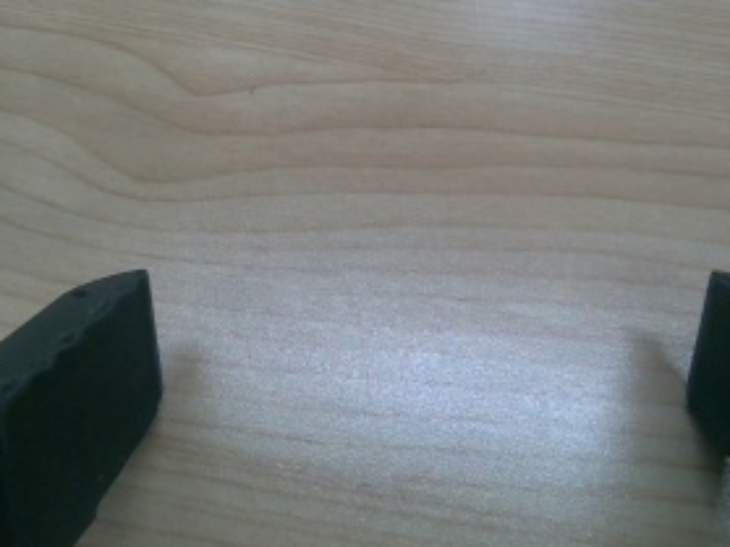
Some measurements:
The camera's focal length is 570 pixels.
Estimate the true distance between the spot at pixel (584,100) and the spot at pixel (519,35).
24 mm
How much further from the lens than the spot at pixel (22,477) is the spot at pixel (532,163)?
60 mm
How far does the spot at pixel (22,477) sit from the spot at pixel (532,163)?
103 mm
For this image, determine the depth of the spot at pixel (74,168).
121 mm
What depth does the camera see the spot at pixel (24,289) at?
110 mm
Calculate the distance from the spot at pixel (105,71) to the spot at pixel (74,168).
28 mm
